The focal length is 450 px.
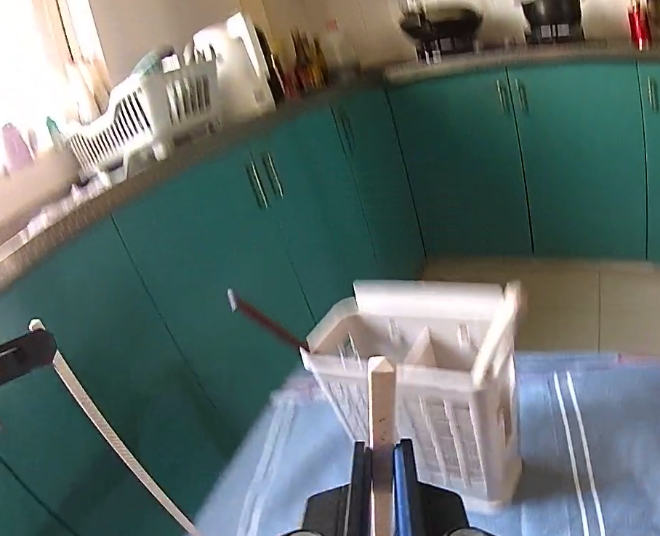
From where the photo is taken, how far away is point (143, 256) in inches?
28.48

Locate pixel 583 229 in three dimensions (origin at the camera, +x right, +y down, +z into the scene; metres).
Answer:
(0.871, -0.165, 1.383)

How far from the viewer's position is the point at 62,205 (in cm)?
106.3

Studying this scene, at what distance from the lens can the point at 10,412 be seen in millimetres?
493

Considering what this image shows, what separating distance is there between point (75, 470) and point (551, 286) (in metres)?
1.465

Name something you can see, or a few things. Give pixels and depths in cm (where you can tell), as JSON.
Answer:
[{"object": "blue woven towel", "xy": [646, 452], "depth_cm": 29.1}, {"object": "white plastic caddy", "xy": [450, 423], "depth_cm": 28.2}, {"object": "dark red stick", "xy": [264, 322]}]

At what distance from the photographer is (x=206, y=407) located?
81.6cm

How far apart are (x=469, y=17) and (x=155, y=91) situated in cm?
117.0

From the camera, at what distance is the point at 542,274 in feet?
4.878

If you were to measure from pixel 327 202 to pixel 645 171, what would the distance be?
1.022 meters

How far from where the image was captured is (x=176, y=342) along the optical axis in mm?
772

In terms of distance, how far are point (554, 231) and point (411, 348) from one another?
1323mm

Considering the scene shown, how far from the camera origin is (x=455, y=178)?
1536 mm

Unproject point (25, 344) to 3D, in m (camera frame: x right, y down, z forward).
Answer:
(-0.150, 0.029, 0.179)

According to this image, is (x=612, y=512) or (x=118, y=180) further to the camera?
(x=118, y=180)

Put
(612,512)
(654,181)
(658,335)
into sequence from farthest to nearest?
(654,181), (658,335), (612,512)

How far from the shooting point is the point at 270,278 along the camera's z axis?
994mm
